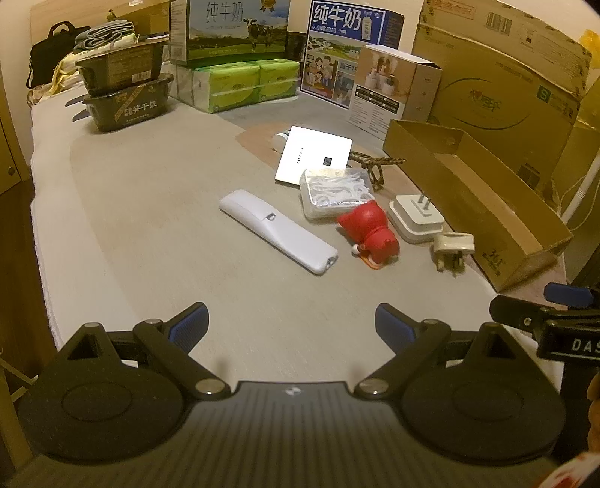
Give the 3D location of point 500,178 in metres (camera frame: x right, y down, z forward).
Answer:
(0.409, -0.118, 0.430)

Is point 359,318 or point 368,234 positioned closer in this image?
point 359,318

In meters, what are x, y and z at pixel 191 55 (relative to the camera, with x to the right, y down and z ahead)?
(-0.212, -0.381, 0.467)

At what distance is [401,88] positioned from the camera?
1.444 feet

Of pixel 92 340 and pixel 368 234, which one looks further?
pixel 368 234

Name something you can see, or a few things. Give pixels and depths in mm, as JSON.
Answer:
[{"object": "cream plug", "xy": [452, 248], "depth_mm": 276}, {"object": "white charger", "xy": [414, 222], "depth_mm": 304}, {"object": "red figurine", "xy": [369, 231], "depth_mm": 281}, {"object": "white card", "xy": [315, 160], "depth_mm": 366}, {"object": "white remote", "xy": [278, 231], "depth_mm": 289}]

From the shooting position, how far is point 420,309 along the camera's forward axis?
0.252 meters

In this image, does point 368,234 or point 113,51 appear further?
point 113,51

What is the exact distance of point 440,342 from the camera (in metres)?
0.077

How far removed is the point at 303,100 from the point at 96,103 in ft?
1.592

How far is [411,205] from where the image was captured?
326 millimetres

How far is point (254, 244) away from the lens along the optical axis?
0.949 ft

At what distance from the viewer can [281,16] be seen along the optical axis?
20.91 inches

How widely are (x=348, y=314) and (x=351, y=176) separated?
0.171m

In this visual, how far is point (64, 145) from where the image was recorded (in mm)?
415

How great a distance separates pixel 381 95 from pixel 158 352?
56.0 centimetres

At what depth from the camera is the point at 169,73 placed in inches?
21.94

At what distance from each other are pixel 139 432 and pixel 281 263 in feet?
0.777
